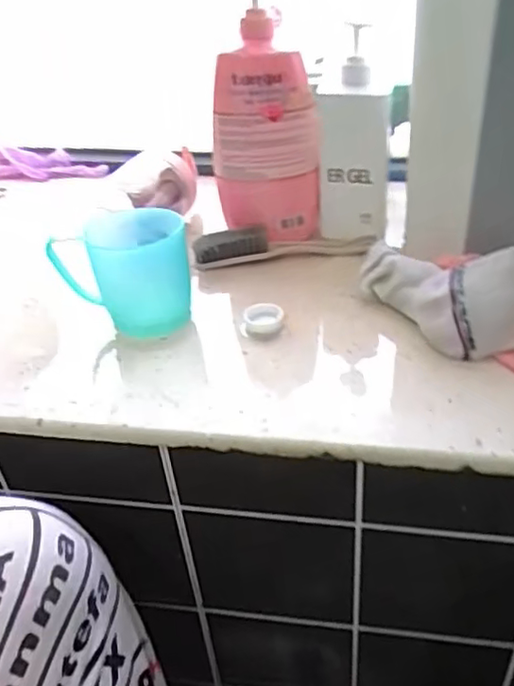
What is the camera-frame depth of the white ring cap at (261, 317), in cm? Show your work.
Edges: (242, 319), (284, 319)
Physical size across the line of sight: about 3.8 cm
Size in pixels = 284 - 242 = 42 px
Focal length: about 610 px
Distance = focal length * physical size / size in pixels = 610 * 3.8 / 42 = 55.2 cm
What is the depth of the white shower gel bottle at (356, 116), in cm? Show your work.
Edges: (346, 21), (360, 238)
Physical size across the line of sight: about 23.2 cm
Size in pixels = sqrt((360 - 346)^2 + (238 - 21)^2) = 217 px
Distance = focal length * physical size / size in pixels = 610 * 23.2 / 217 = 65.2 cm
